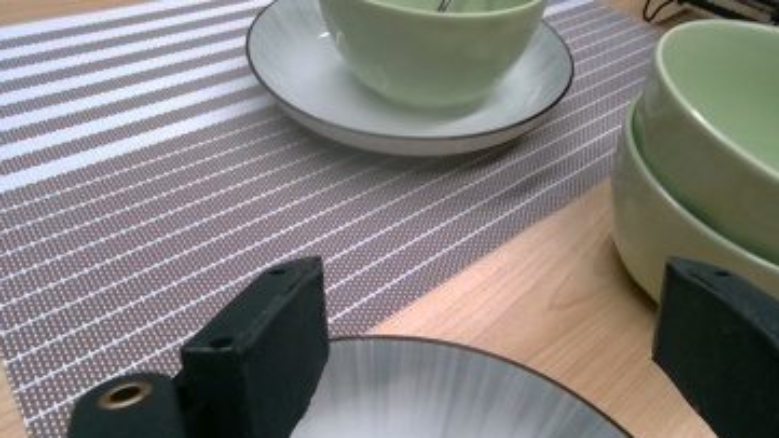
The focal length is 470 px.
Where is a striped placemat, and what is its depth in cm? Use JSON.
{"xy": [165, 188], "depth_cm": 21.4}
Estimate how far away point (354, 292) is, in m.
0.190
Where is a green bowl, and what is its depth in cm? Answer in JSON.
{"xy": [432, 59], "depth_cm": 21.4}
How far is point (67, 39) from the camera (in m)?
0.281
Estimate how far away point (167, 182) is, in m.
0.217
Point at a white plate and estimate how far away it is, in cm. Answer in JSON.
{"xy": [296, 61], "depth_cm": 26.9}
